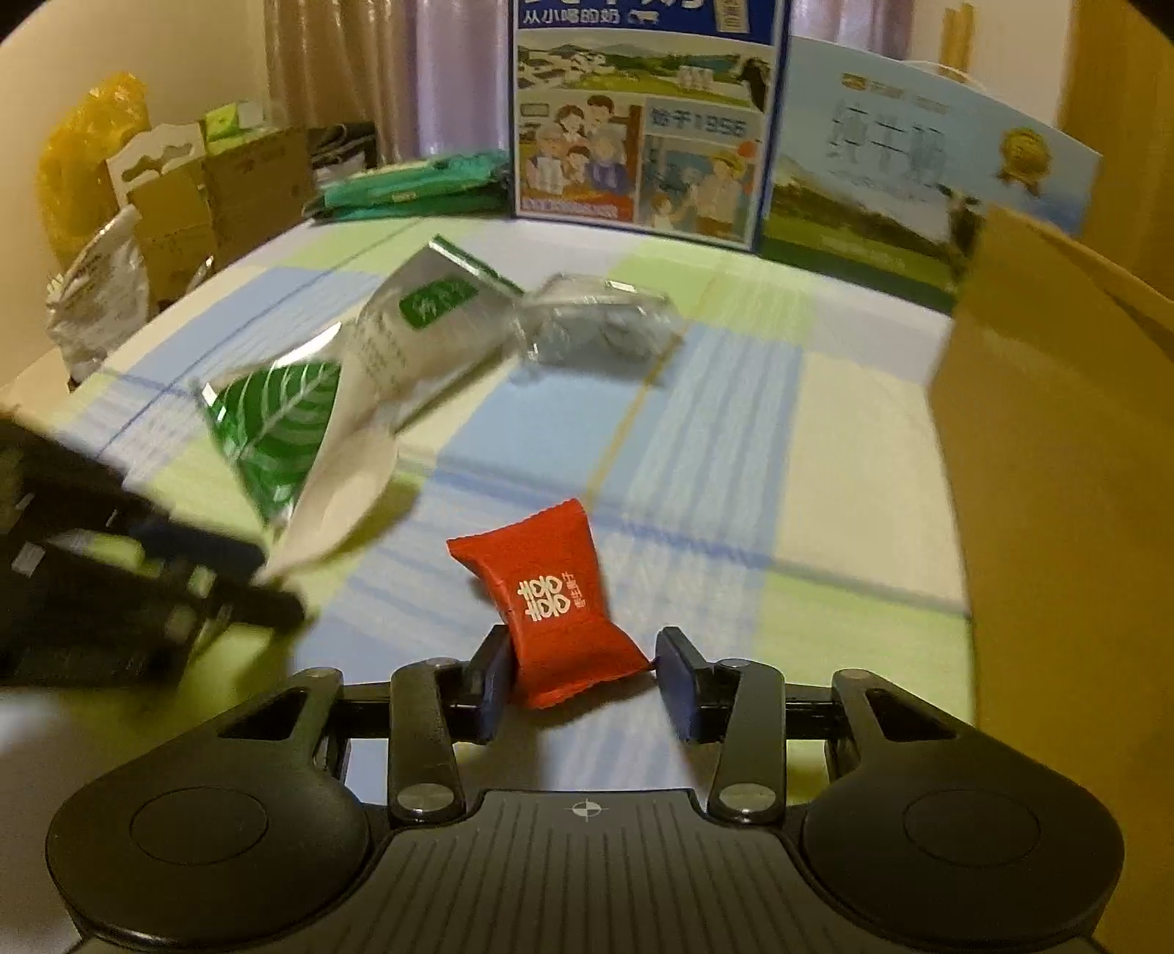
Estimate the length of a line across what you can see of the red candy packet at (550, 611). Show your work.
True size: about 5.3 cm
Endpoints: (514, 524), (585, 692)
Apparent size = sqrt((585 - 514)^2 + (692 - 524)^2) = 182 px
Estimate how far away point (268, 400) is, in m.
0.203
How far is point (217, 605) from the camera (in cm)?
12.5
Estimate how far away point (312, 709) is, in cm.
7.4
